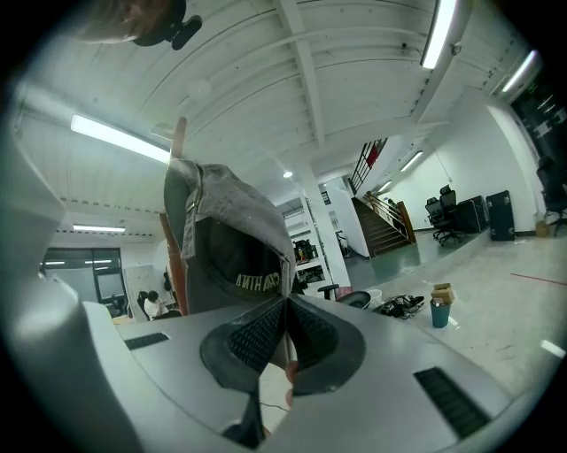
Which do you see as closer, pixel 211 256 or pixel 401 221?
pixel 211 256

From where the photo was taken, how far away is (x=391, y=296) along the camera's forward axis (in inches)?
61.83

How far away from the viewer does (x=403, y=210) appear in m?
3.117

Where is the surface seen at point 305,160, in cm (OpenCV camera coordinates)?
(31.9, -114.4, 207.2)

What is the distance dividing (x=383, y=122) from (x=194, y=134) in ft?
10.018

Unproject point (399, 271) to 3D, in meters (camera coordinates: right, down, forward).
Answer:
(2.250, 0.844, 2.122)

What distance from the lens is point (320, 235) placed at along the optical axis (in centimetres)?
186.7

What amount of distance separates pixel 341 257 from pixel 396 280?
1.292 metres

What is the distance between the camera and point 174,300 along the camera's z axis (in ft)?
11.322

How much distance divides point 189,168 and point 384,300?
7.953 feet

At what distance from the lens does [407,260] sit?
2.332 meters

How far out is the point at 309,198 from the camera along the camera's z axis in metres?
1.951

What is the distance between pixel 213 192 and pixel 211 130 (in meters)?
1.918

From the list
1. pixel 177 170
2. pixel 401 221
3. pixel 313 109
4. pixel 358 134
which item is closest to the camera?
pixel 177 170

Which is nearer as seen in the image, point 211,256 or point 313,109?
point 211,256

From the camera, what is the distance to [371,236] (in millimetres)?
3762

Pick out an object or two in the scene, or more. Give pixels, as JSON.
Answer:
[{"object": "cap", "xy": [229, 248]}]

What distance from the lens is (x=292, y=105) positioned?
132.3cm
